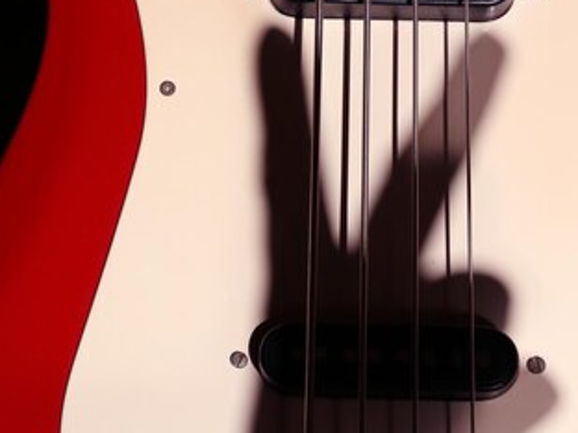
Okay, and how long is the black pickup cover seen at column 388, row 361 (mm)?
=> Around 79 millimeters.
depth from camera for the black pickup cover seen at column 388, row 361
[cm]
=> Around 49.3 centimeters.
